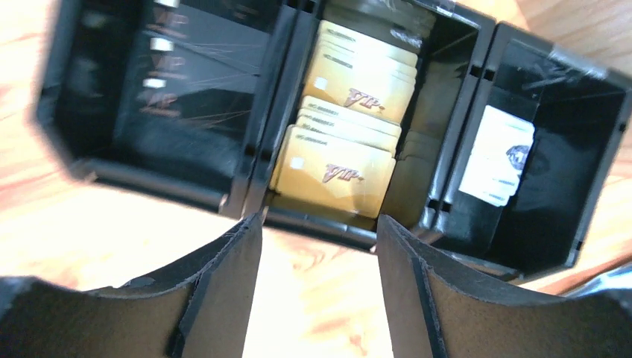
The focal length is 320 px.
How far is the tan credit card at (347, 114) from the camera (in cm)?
28.0
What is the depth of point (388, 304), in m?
0.12
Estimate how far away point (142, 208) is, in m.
0.26
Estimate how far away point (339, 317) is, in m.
0.30
